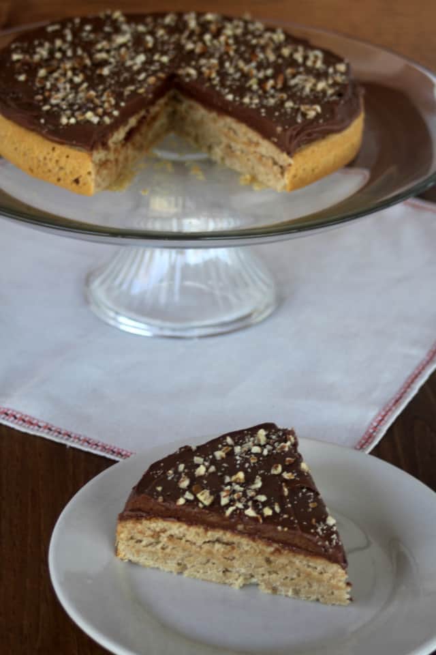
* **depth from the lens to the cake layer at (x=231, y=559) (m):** 0.73
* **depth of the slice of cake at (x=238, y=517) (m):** 0.72
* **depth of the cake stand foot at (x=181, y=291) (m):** 1.00
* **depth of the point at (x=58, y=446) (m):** 0.85
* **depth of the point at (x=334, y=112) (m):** 0.95
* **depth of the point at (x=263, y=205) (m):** 0.95
